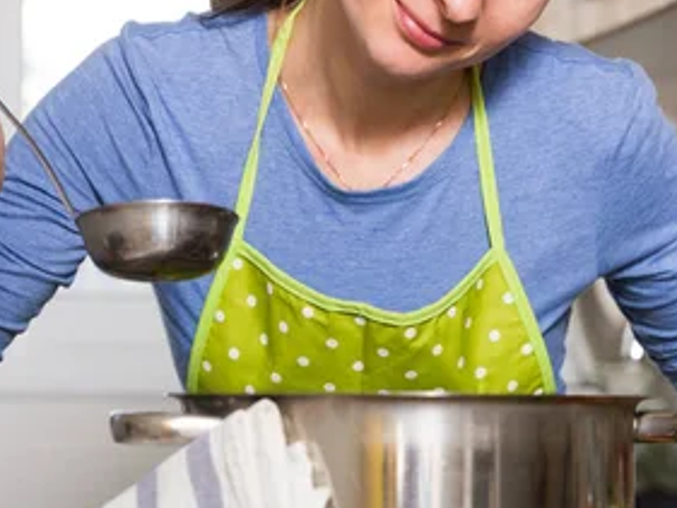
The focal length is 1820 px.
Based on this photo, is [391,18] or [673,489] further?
[673,489]

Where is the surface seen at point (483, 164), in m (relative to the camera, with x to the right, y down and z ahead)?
(0.12, -0.07, 1.49)

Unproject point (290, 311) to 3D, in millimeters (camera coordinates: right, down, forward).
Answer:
(-38, 46, 1454)

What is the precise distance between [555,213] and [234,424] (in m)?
0.62

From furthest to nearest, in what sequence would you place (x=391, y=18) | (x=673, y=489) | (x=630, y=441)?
(x=673, y=489)
(x=391, y=18)
(x=630, y=441)

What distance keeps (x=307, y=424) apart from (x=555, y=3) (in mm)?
2151

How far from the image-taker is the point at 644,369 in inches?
113

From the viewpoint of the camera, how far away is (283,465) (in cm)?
91

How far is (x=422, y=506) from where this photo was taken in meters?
0.91

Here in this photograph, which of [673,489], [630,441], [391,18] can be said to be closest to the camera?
[630,441]

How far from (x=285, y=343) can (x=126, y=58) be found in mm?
264

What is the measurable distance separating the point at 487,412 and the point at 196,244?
0.29 meters

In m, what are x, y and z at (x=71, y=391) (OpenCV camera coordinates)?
(-0.44, 0.22, 3.02)

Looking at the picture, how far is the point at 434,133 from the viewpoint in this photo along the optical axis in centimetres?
153

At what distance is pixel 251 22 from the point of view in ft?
5.04

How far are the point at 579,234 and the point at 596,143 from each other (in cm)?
8

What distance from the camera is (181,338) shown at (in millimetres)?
1524

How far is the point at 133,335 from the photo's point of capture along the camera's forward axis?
3.06 m

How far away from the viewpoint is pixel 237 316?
146cm

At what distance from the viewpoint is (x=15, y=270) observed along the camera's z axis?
1438 mm

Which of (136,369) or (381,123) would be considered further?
(136,369)

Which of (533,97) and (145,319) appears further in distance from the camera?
(145,319)

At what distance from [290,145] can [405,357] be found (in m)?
0.20
